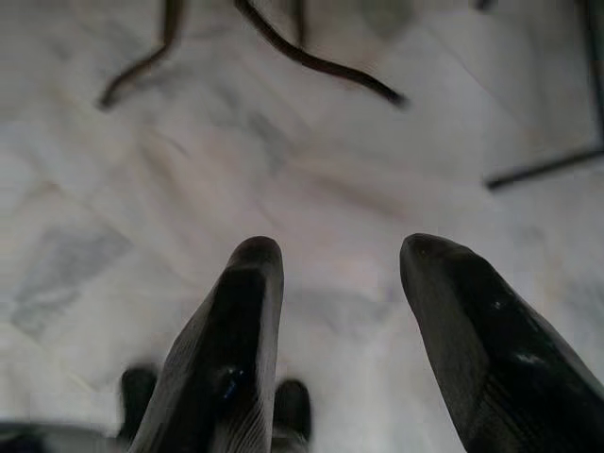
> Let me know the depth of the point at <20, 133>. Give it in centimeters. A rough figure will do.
85 centimeters
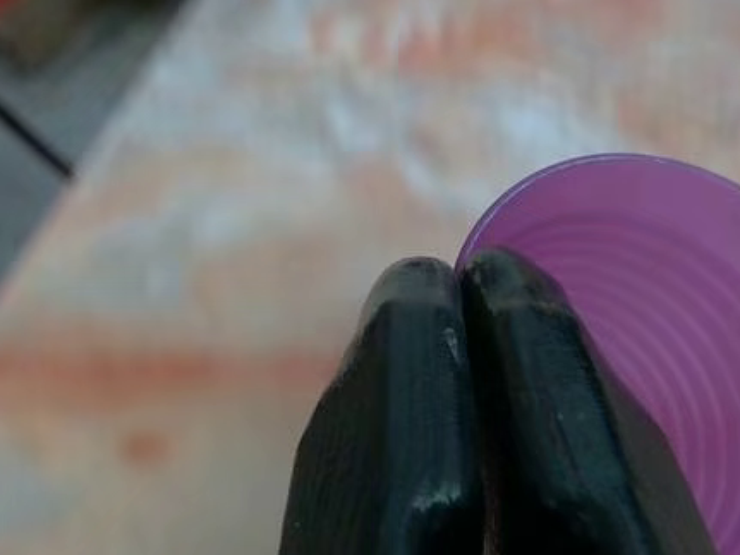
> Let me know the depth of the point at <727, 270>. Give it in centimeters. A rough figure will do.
14 centimeters
